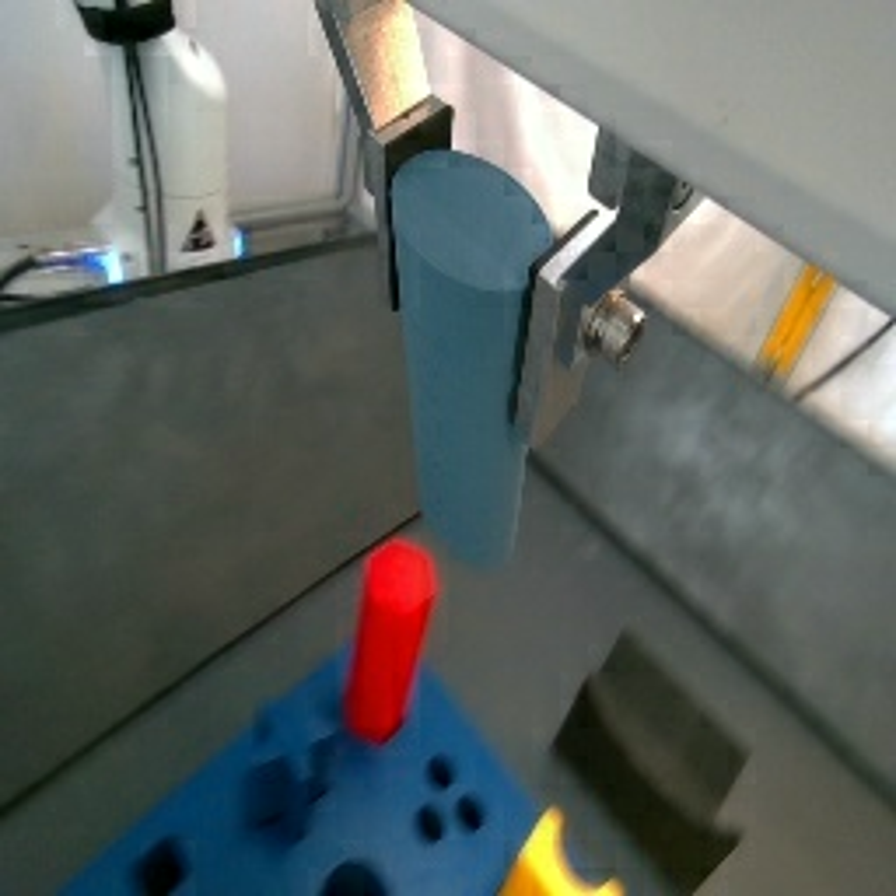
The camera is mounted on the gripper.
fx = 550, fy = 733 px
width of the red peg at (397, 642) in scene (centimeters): 3.9
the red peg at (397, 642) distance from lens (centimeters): 31.2
